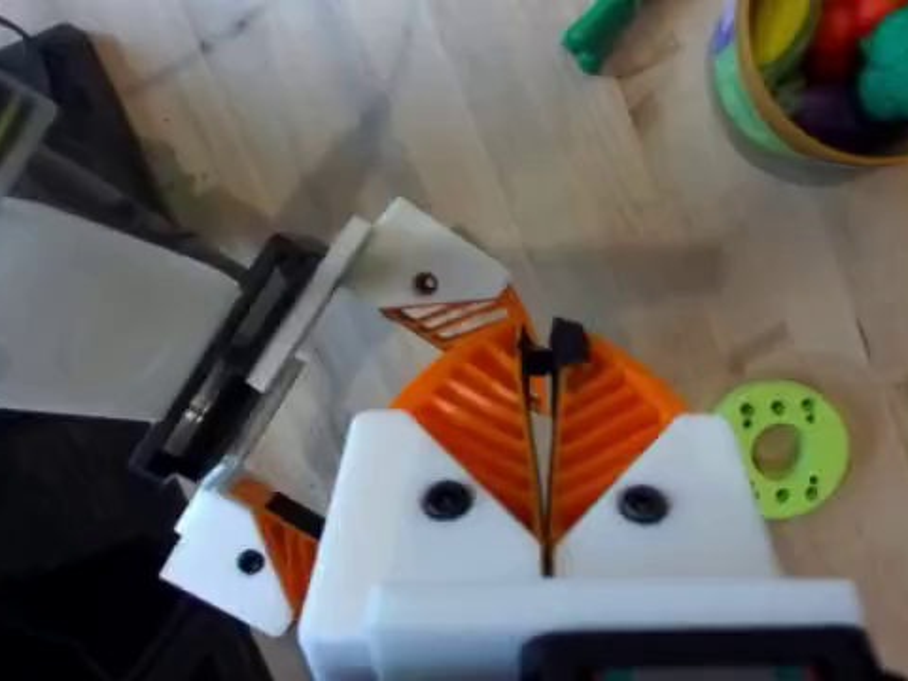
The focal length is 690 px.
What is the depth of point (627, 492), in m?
0.132
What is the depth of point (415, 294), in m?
0.272
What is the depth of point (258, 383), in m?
0.252
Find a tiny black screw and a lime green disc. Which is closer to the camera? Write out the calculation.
Tiny black screw: at (449, 498), depth ~ 13.2 cm
Lime green disc: at (772, 407), depth ~ 45.4 cm
Depths: 13.2 < 45.4
Closer to the camera: tiny black screw
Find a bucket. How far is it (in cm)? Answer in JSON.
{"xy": [759, 120], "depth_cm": 37.3}
